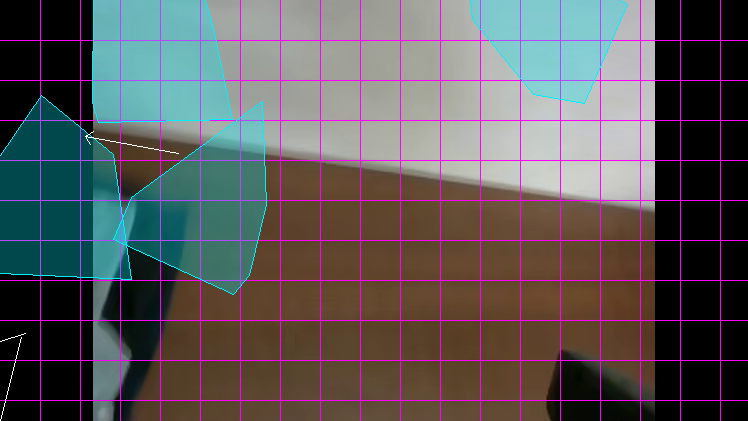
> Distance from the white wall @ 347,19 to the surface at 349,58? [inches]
Straight line: 1.6 inches.
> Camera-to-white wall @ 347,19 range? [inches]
I'd estimate 11.8 inches.
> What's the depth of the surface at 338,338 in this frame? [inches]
The camera is 17.5 inches from the surface at 338,338.
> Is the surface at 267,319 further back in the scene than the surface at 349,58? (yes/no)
yes
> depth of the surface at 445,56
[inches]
Roughly 13.9 inches from the viewpoint.
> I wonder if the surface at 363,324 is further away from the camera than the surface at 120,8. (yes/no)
yes
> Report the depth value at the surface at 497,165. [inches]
It's 22.5 inches away.
